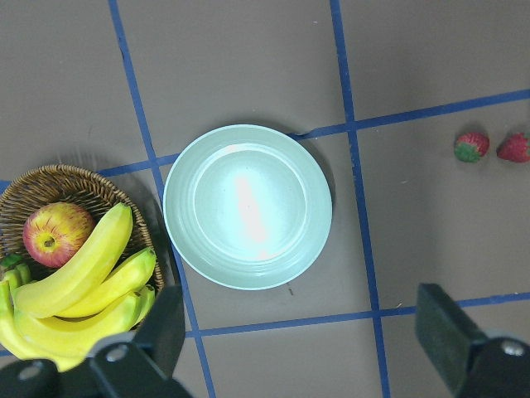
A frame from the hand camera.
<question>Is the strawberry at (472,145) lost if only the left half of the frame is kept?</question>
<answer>yes</answer>
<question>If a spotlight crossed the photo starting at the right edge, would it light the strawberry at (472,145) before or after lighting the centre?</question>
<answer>before</answer>
